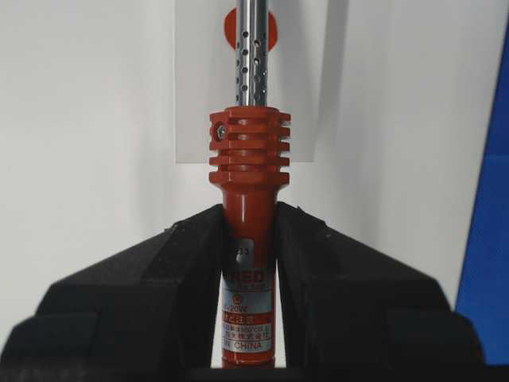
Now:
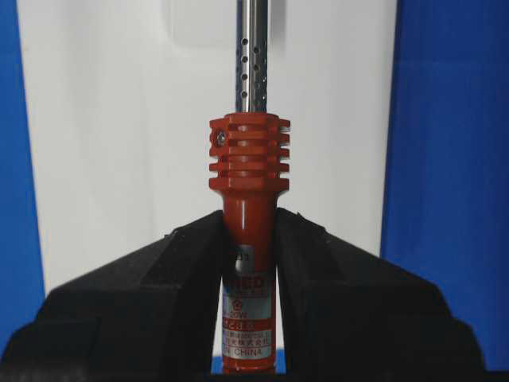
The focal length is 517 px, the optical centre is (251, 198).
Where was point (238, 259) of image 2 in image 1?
moved
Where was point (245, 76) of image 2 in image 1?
moved
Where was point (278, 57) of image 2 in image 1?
[325, 168]
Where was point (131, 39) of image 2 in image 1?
[122, 147]
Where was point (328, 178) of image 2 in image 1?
hidden
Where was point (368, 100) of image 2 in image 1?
[443, 219]
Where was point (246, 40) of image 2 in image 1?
moved
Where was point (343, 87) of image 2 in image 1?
[410, 204]
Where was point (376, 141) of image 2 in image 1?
[448, 268]
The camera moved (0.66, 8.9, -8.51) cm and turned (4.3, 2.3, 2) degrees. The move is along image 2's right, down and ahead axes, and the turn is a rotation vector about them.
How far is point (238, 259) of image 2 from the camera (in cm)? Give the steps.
Same point in image 1: it moved, so can't triangulate
Depth: about 15.0 cm
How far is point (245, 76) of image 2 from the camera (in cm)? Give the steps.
Same point in image 1: it moved, so can't triangulate
Depth: about 15.3 cm
